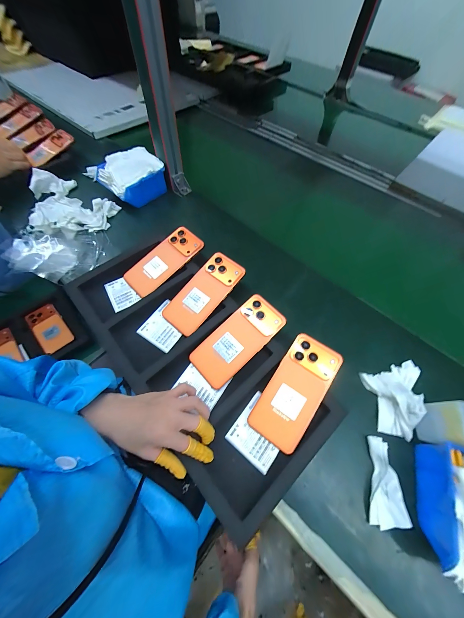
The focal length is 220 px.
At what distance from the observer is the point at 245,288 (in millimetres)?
445

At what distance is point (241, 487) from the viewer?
292 mm

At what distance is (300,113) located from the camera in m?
1.017

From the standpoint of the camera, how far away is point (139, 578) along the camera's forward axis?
7.67 inches

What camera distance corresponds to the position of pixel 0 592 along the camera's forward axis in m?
0.133

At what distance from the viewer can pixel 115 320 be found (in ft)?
1.284

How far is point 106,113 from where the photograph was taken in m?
0.704

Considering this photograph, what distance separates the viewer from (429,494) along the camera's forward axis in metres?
0.291

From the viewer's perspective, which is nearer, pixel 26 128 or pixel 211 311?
pixel 211 311

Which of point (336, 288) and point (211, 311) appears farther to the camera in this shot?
point (336, 288)

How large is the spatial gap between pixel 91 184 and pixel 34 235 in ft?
0.686

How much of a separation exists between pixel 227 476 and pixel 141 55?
2.355 ft

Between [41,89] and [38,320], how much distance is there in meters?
0.771

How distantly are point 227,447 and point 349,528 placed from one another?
0.185 metres

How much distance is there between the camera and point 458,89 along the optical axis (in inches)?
52.34

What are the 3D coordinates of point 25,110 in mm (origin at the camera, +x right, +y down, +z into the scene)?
(-583, -562, 631)

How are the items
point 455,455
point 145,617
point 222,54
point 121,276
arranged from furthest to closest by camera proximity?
point 222,54 > point 121,276 > point 455,455 > point 145,617

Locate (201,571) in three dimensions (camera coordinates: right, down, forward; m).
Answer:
(-0.074, 0.635, 0.538)

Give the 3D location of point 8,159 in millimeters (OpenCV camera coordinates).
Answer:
(-511, -341, 509)

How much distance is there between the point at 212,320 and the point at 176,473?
22.4 centimetres

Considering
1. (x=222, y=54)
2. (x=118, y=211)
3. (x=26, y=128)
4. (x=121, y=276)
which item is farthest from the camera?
(x=222, y=54)

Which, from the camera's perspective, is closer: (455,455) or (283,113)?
(455,455)

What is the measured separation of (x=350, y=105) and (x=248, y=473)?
4.337 ft
